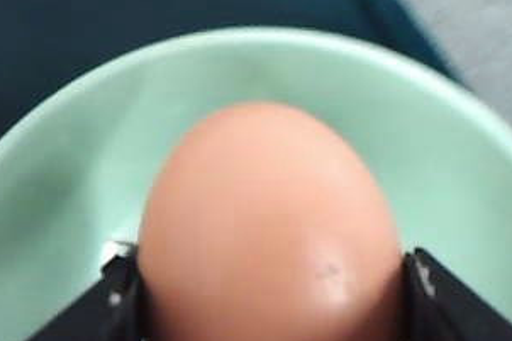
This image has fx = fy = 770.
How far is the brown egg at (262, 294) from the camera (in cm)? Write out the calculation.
Physical size ≈ 3.6 cm
Edges: (151, 314), (398, 271)
Size in pixels = √((398 - 151)² + (314 - 271)²) = 251 px
Depth = focal length × physical size / size in pixels = 770 × 3.6 / 251 = 11.0 cm
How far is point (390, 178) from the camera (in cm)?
18.6
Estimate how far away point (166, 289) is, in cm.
10.9
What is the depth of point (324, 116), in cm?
18.1
